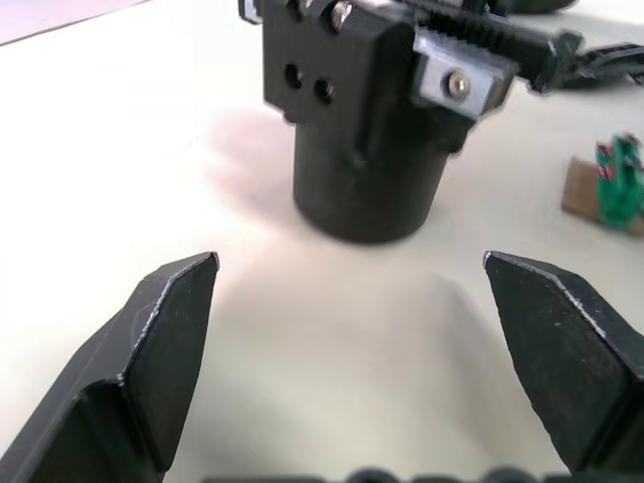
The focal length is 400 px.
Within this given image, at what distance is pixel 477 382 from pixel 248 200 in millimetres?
91

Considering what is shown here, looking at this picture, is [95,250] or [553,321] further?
[95,250]

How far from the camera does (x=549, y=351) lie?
2.87 inches

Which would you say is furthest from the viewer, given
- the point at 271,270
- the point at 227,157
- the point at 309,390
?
the point at 227,157

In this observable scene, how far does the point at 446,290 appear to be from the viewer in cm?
11.7

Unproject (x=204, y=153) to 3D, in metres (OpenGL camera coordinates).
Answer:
(-0.046, 0.033, -0.156)

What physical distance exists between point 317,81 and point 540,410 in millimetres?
81

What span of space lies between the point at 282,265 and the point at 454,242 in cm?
5.8

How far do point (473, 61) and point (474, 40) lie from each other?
0.066 feet

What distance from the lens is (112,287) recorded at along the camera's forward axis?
0.355 ft

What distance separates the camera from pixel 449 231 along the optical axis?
13.7 cm

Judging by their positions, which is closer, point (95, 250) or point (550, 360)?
point (550, 360)

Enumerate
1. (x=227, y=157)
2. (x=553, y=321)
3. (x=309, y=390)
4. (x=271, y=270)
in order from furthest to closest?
(x=227, y=157) → (x=271, y=270) → (x=309, y=390) → (x=553, y=321)

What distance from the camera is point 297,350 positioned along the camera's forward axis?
0.10 meters

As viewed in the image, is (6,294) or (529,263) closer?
(529,263)

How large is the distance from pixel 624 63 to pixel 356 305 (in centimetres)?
23.8

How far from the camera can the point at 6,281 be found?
10.7cm

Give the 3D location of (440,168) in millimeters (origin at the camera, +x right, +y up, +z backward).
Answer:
(35, 21, -119)

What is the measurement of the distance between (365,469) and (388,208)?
0.227 feet

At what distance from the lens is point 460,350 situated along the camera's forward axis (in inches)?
4.00

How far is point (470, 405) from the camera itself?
3.55 inches

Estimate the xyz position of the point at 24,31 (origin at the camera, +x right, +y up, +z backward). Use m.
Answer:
(-0.171, 0.118, -0.226)

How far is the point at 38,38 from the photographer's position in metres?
0.22
